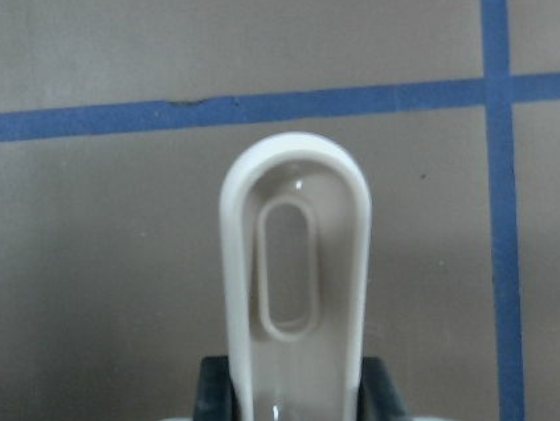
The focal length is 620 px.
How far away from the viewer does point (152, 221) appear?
218mm

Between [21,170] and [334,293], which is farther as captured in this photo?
[21,170]

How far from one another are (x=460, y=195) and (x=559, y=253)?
1.72 inches

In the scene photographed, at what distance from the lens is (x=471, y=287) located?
0.755 feet

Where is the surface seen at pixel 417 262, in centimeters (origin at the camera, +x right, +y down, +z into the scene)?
(5.0, 1.9, 22.8)

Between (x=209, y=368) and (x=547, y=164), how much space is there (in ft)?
0.497

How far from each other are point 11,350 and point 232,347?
11.7 cm

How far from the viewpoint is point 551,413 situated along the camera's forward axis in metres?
0.236

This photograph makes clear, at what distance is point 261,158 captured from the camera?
12.7 cm

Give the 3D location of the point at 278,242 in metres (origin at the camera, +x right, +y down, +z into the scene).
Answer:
(-0.001, 0.012, 0.219)

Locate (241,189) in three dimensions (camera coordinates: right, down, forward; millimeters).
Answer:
(-8, -4, 127)

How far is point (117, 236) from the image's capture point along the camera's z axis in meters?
0.217

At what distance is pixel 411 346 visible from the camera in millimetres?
229

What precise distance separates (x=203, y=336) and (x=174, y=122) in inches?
3.04

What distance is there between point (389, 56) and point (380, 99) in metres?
0.016

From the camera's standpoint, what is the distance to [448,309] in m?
0.230

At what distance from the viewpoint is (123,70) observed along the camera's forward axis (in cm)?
21.4

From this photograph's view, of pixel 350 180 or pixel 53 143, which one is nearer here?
pixel 350 180

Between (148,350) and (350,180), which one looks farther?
(148,350)

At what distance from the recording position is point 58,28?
0.212 m

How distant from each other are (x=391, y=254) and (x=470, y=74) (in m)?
0.070
